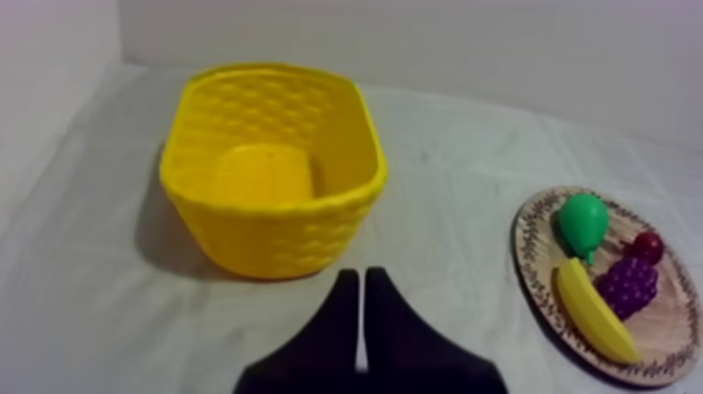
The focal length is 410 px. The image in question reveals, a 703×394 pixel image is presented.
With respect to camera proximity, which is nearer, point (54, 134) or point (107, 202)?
point (107, 202)

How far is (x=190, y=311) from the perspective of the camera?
1.101 ft

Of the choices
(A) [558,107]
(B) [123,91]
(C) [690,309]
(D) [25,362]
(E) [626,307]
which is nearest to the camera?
(D) [25,362]

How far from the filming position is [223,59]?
0.642m

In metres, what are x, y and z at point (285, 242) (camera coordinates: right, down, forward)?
(-0.054, 0.034, 0.324)

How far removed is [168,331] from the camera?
0.317 m

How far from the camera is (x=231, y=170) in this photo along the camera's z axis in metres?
0.470

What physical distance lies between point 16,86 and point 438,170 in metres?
0.561

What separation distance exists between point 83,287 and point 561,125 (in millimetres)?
819

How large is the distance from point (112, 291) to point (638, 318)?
0.591m

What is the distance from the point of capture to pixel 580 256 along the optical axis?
452 mm

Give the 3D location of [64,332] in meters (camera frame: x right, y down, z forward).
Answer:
(-0.263, 0.121, 0.287)

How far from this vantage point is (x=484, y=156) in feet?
1.925

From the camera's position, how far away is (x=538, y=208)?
505 mm

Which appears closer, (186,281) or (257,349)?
(257,349)

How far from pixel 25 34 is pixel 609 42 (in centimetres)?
94.5

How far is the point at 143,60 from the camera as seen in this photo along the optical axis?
627mm
